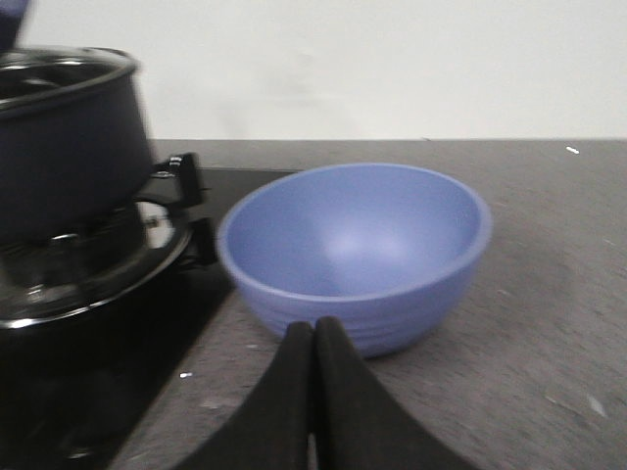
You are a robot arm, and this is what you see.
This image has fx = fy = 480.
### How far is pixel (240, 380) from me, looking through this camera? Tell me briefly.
Around 27.2 cm.

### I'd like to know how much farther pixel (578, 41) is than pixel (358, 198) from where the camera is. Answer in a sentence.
That's about 11.8 cm.

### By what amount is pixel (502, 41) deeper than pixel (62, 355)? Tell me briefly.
Around 17.3 cm deeper.

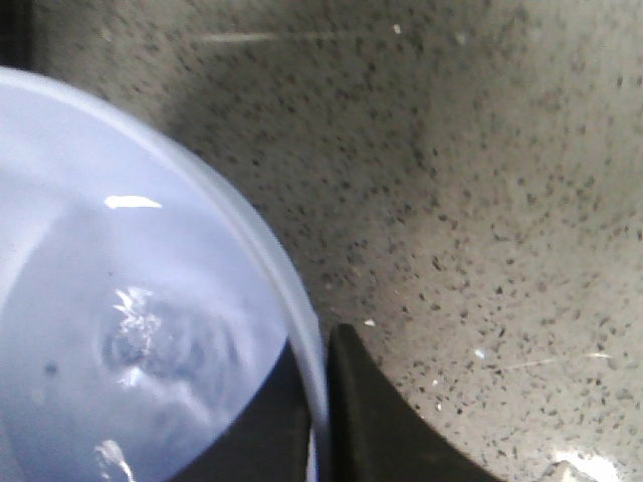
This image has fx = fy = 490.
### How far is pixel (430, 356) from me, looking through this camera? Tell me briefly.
Around 16.3 cm.

